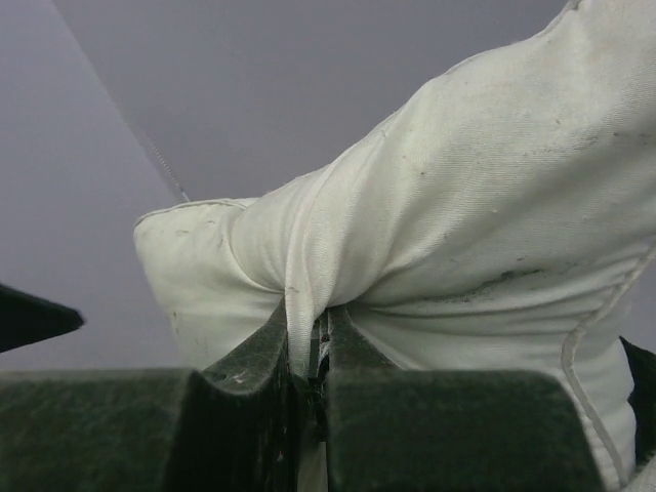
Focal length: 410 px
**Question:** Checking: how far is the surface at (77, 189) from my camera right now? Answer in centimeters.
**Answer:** 66.9

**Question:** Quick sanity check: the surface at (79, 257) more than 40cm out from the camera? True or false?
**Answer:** True

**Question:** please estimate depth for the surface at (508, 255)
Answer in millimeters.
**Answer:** 125

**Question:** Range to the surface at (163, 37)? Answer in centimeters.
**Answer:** 62.8

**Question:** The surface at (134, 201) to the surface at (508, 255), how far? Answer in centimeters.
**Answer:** 76.1

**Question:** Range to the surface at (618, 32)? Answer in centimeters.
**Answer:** 10.8

